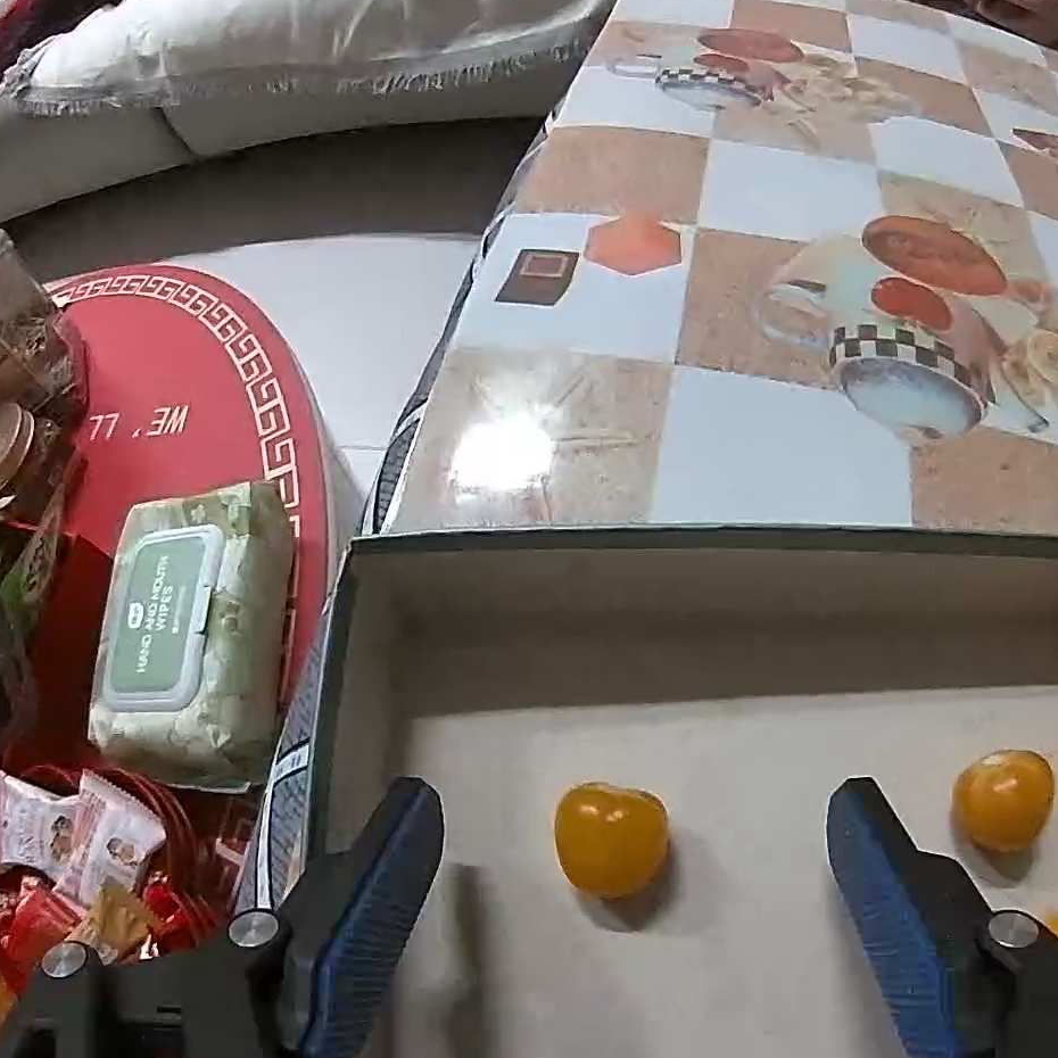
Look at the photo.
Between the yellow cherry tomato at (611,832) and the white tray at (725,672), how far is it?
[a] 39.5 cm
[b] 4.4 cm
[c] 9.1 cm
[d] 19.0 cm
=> b
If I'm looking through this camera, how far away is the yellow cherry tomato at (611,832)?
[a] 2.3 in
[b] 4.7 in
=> b
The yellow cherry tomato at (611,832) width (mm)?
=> 20 mm
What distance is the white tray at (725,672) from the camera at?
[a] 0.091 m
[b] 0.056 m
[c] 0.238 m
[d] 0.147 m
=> d
